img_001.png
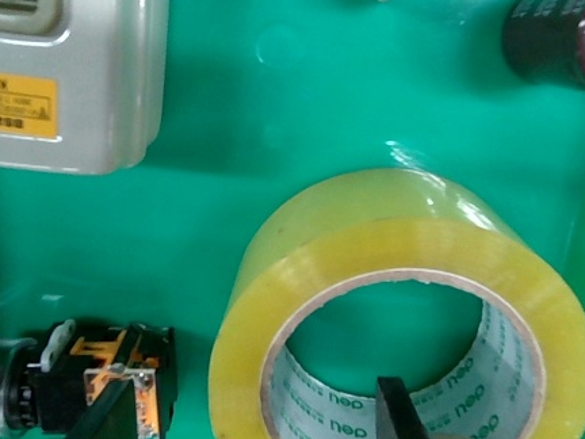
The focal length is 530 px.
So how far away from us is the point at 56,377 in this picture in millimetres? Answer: 174
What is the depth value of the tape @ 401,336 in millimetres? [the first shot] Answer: 200
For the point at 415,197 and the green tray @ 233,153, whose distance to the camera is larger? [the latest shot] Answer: green tray @ 233,153
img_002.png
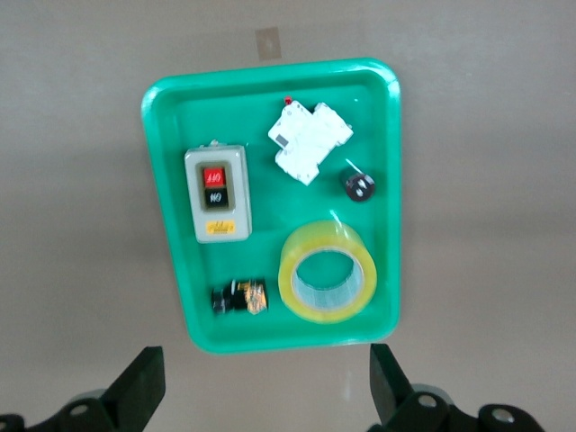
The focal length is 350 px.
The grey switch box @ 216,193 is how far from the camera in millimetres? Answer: 354
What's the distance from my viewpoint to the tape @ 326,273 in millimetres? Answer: 445
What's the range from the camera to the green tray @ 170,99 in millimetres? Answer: 360
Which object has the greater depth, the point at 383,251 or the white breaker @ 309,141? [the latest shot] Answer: point at 383,251
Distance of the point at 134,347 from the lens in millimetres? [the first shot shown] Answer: 187
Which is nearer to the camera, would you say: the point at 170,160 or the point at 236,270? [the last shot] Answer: point at 170,160
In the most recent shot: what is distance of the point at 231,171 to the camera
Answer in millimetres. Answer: 349
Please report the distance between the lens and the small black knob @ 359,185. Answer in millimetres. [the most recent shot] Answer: 358
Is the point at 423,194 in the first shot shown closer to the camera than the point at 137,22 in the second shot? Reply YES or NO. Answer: YES.
